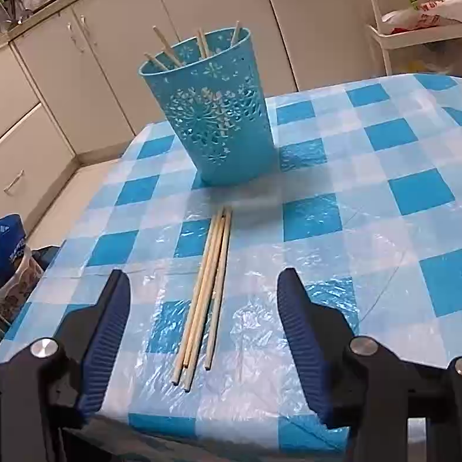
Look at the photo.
Question: Does the blue perforated basket measure wider than 7.8 centimetres across? Return a boolean.
Answer: True

Question: Depth estimate for the blue perforated basket, please. Give it in centimetres. Round it. Spell it out.
Answer: Thirty-six centimetres

Question: Please estimate how far the blue perforated basket near 213,103 lies from the pale round wooden chopstick near 226,233. Give it in centimetres. Round it. Spell it out.
Answer: Thirteen centimetres

Question: How far from the camera would you say the pale round wooden chopstick near 226,233 is in centimetres? Round it. Spell it out.
Answer: Thirty-seven centimetres

